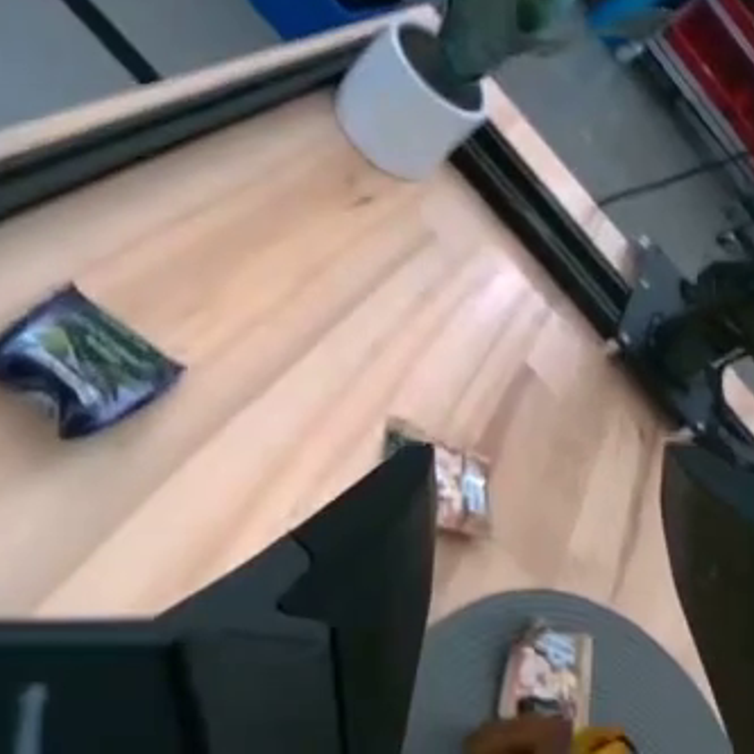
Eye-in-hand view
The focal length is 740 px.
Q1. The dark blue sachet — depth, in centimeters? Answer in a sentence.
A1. The dark blue sachet sits about 30.4 cm away.

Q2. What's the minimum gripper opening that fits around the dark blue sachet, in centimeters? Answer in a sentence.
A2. It's about 6.1 cm across.

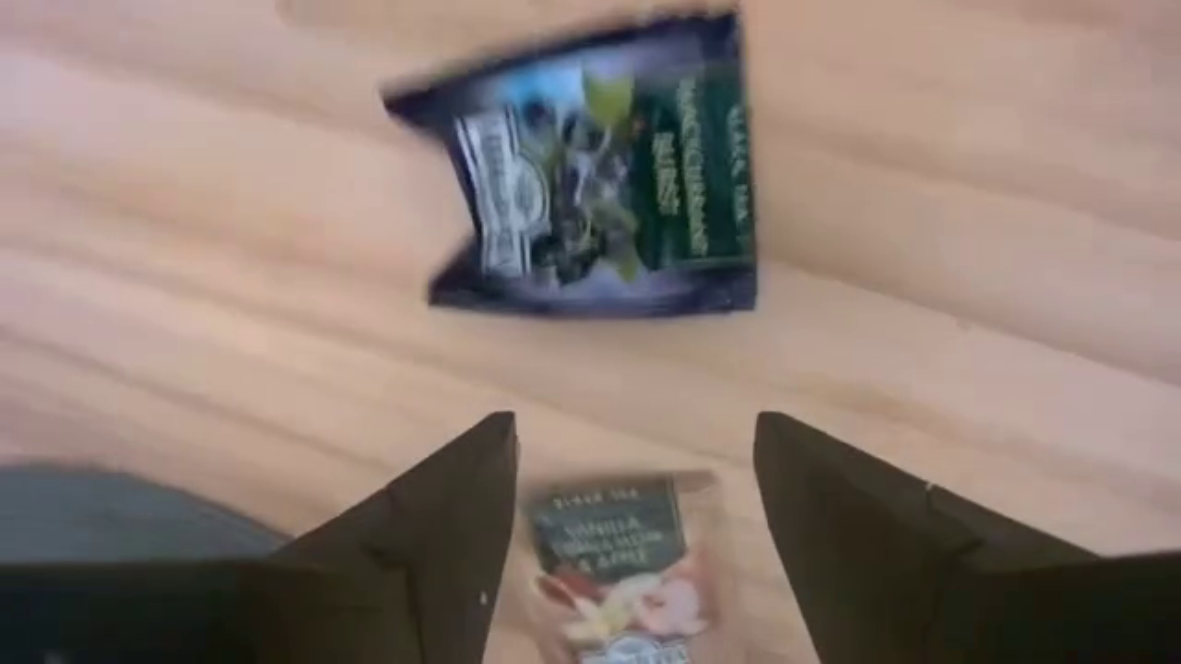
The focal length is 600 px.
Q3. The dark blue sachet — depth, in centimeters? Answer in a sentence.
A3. The dark blue sachet sits about 12.5 cm away.

